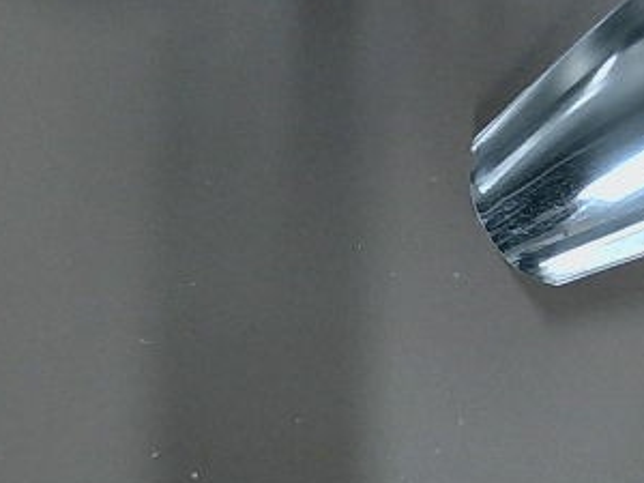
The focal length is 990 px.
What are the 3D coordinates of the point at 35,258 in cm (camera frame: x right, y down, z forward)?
(-12.4, 0.8, 45.7)

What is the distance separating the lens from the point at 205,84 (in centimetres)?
44.9

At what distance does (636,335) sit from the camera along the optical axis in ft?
1.34

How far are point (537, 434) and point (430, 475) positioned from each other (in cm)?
5.0

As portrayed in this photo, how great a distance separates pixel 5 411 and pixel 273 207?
0.15m

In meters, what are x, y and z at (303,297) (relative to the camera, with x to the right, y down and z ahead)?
(-0.008, 0.024, 0.434)

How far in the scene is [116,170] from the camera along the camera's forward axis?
0.45m

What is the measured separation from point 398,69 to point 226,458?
0.604 ft

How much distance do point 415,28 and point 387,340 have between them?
135 millimetres

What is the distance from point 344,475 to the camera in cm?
42.6

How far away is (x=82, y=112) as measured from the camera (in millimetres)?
457

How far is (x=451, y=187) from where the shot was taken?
42.6 centimetres

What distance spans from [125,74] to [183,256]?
0.08 meters

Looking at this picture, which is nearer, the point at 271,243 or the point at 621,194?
the point at 621,194

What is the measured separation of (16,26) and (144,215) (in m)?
0.10

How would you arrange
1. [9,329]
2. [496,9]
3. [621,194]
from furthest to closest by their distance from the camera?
[9,329]
[496,9]
[621,194]

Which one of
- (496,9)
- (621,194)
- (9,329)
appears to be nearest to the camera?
(621,194)

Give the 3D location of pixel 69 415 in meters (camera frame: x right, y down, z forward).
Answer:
(-0.110, 0.077, 0.449)

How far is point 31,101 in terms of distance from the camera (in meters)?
0.46

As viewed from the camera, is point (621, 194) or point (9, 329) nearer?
point (621, 194)

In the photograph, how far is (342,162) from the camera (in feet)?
1.43

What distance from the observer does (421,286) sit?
16.76 inches
